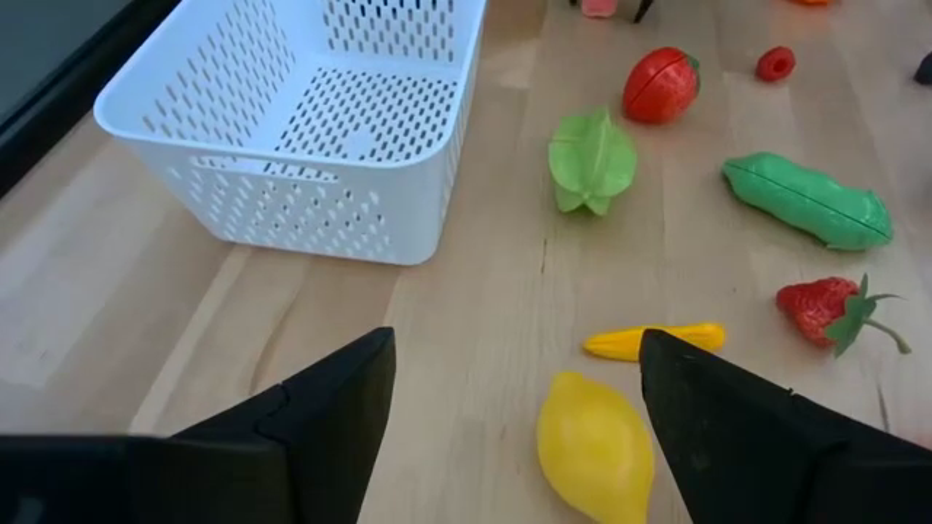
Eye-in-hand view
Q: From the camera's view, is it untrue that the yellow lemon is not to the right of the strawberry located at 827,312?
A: no
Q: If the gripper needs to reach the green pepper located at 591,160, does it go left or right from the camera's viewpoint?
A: right
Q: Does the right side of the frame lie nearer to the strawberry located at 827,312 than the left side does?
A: yes
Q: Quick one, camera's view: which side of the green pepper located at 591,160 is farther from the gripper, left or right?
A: right
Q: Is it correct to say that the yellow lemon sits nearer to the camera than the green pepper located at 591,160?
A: yes
